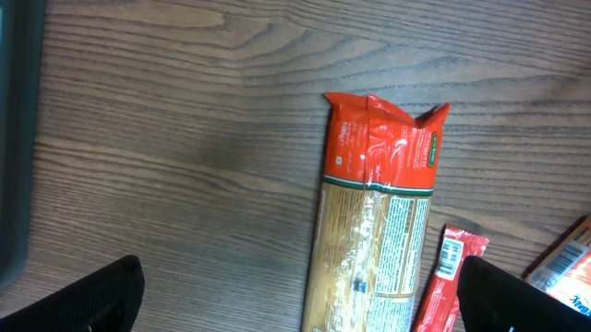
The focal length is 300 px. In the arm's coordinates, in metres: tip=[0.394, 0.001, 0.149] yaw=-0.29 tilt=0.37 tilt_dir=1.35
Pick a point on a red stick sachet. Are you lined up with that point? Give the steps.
Red stick sachet: at (464, 244)
Spot straight below the gripper: (300, 191)
Error right in the image ≈ 0.134 m
Error up in the image ≈ -0.040 m
Image right, in the arm's axes = (cos(yaw), sin(yaw)) = (cos(-0.29), sin(-0.29)) = (0.958, -0.286)
Image up, in the arm's axes = (-sin(yaw), cos(yaw)) = (0.286, 0.958)
Move = error right × image right + error up × image up = 0.134 × (0.958, -0.286) + (-0.040) × (0.286, 0.958) = (0.117, -0.077) m
Goal = tip + move = (0.394, 0.001) + (0.117, -0.077) = (0.511, -0.076) m
Distance to move = √(0.117² + (-0.077)²) = 0.140 m
Lined up (within 0.02 m)? 0.140 ≥ 0.02, so no
